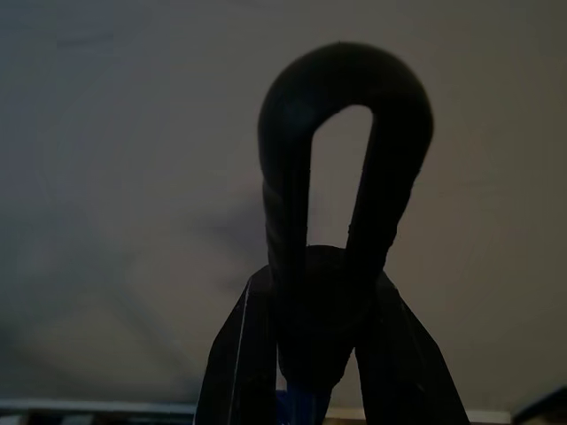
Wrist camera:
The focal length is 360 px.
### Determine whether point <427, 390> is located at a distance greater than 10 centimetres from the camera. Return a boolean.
false

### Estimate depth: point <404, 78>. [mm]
58 millimetres

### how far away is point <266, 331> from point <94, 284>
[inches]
12.7 inches

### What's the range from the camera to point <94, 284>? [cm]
33.8 centimetres

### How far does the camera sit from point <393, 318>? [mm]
74 millimetres

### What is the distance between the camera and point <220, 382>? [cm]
6.5 centimetres

